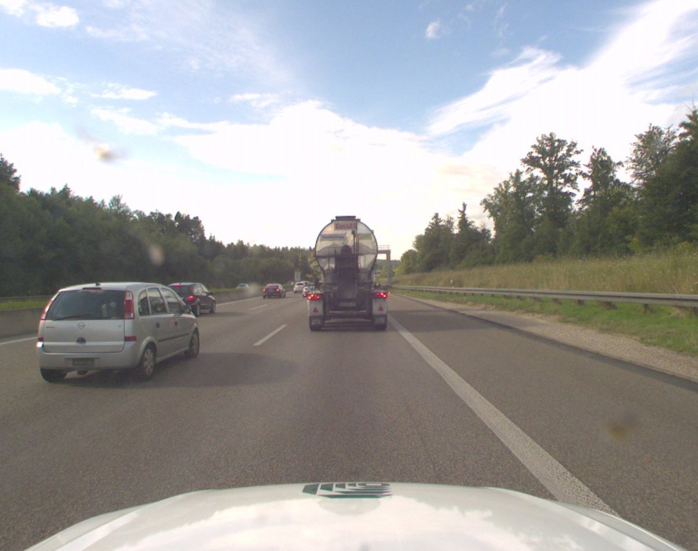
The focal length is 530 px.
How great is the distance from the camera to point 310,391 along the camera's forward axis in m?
7.37

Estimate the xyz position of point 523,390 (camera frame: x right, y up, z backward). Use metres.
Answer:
(2.34, -1.54, -7.25)

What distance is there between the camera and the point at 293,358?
10675mm

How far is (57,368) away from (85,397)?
55cm

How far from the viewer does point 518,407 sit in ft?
20.6

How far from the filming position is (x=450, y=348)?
11799 millimetres

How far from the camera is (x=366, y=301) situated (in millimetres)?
16150

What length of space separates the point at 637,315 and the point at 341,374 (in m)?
9.91

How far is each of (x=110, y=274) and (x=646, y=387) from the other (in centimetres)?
7233

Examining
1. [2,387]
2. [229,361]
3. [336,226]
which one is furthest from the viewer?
[336,226]

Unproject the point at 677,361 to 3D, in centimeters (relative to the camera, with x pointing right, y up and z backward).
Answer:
(558, -146, -917)

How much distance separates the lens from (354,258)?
16578mm

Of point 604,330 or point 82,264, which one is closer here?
point 604,330

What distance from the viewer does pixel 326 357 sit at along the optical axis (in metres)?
10.8

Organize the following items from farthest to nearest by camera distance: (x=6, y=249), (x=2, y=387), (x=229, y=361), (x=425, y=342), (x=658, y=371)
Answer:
(x=6, y=249) > (x=425, y=342) > (x=229, y=361) > (x=658, y=371) > (x=2, y=387)

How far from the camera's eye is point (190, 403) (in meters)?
6.75

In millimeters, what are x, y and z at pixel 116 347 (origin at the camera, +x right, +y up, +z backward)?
(-3274, -1007, -7437)

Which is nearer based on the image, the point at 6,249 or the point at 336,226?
the point at 336,226

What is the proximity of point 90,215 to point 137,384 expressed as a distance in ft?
218

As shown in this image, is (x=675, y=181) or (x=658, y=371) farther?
(x=675, y=181)

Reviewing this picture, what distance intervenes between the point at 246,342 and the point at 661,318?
10.7m

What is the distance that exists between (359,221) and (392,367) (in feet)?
32.0

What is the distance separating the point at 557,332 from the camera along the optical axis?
14.4 m
